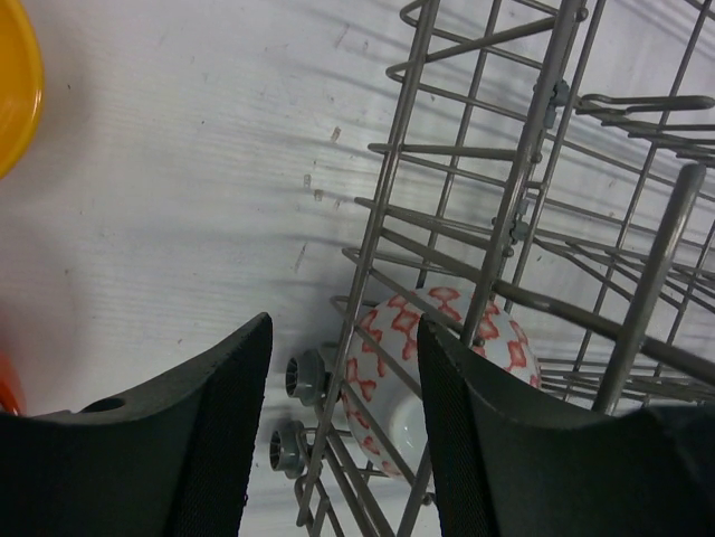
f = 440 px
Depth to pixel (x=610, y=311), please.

39.8cm

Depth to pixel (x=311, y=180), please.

26.5cm

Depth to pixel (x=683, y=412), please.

3.7cm

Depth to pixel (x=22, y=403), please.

23.0cm

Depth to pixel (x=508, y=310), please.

34.4cm

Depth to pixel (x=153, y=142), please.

22.9cm

